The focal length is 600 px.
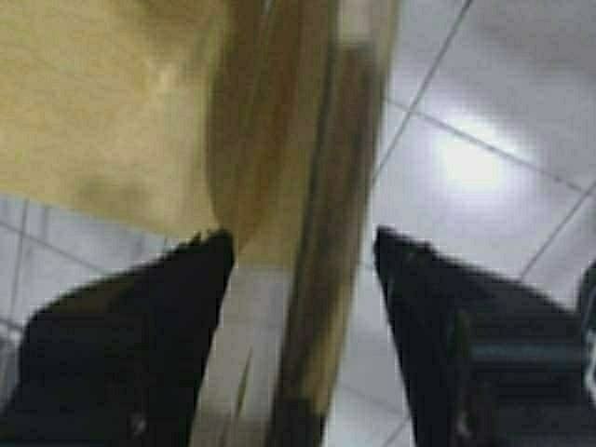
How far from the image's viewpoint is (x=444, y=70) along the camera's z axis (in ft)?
2.533

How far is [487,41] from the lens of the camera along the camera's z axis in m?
0.750

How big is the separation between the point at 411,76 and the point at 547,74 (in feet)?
0.563

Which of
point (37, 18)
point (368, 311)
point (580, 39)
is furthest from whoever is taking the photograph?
point (368, 311)

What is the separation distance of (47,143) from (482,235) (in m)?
0.611

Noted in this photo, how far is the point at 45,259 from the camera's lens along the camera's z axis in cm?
108.3

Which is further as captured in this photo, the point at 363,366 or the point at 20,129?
the point at 363,366

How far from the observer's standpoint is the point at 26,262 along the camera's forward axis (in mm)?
1097

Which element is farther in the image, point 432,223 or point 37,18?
point 432,223

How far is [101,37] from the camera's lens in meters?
0.465

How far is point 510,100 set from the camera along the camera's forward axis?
30.71 inches

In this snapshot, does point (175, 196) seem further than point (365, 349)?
No

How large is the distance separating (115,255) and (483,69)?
26.95 inches

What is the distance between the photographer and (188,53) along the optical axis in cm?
46.6

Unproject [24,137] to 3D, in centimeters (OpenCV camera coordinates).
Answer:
(-25.7, -6.1, 51.5)

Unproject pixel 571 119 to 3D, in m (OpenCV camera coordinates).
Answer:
(0.327, -0.116, 0.781)

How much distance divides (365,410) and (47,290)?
0.640 metres

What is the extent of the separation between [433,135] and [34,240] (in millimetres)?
726

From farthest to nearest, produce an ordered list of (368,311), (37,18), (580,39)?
(368,311) → (580,39) → (37,18)

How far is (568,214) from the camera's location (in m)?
0.844

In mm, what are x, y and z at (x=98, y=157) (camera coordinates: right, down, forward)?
(-195, -44, 519)

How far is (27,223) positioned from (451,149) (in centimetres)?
73.7

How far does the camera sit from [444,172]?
85.0 centimetres
